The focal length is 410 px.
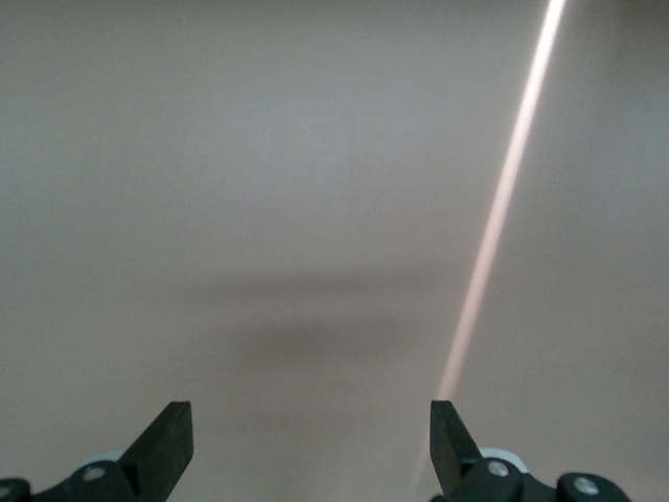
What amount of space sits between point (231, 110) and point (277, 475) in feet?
1.796

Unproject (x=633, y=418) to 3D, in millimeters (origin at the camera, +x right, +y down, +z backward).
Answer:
(471, 260, -639)

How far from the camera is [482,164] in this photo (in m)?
0.570

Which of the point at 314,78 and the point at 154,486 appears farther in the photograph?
the point at 314,78

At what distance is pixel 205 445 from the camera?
2.017 feet

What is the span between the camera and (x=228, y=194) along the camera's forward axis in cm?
56.2

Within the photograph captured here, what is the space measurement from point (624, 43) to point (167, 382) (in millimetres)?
806

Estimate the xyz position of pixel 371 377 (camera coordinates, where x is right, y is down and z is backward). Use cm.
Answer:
(5.1, 18.3, -61.0)

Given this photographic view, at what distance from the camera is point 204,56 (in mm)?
534

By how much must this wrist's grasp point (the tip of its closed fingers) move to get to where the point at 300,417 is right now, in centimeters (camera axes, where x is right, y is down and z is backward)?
(-4.6, 18.5, -45.1)

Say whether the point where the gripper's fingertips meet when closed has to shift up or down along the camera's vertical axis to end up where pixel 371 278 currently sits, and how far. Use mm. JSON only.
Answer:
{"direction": "up", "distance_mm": 29}

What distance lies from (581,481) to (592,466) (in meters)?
0.715

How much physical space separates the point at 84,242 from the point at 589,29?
756 millimetres

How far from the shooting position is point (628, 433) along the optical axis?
0.643m

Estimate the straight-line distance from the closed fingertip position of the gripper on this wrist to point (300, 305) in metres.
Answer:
0.427

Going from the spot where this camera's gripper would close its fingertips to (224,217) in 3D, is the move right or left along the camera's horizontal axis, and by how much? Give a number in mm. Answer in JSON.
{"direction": "left", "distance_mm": 148}

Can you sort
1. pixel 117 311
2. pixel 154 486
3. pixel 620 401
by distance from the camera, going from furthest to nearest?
1. pixel 620 401
2. pixel 117 311
3. pixel 154 486

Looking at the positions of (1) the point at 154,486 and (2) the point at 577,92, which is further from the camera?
(2) the point at 577,92

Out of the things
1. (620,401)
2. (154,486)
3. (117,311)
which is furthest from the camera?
(620,401)

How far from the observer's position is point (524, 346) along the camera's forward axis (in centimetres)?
61.3

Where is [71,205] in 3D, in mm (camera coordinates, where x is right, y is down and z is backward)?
(-368, -69, -555)

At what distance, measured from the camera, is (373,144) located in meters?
0.560

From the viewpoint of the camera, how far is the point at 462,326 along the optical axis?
604 mm

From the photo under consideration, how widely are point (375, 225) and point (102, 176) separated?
1.254 ft

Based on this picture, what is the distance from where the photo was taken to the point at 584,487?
0.094m

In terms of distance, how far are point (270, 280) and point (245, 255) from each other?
50mm
